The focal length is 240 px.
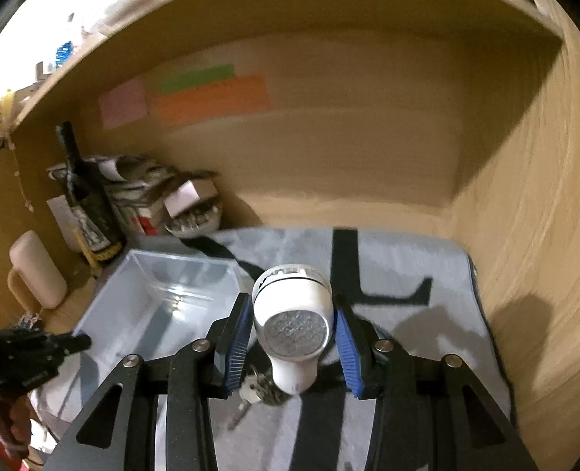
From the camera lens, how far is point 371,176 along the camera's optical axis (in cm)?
37.2

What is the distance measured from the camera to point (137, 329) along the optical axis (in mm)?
256

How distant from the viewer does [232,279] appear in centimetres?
24.9

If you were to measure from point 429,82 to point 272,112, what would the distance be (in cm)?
25.1

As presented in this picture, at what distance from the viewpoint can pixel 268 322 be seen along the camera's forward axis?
4.03 inches

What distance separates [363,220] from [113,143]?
1.843 feet

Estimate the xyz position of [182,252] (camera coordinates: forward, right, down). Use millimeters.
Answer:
(368, -178, 27)

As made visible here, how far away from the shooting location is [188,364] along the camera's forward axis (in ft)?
0.21

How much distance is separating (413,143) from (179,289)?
1.348 feet

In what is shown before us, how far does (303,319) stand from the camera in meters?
0.10

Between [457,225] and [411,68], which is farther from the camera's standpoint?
[457,225]

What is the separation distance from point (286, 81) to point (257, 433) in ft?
1.44

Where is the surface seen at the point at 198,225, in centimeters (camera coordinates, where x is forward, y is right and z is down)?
(37.8, -15.2, -1.7)

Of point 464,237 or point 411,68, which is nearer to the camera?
point 411,68

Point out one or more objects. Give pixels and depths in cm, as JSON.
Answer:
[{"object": "keys", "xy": [257, 388], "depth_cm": 20.1}, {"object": "white lint shaver", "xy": [294, 318], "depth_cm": 10.3}]

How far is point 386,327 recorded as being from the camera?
0.24 metres

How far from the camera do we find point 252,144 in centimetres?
37.5

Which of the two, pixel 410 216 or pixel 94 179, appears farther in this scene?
pixel 410 216
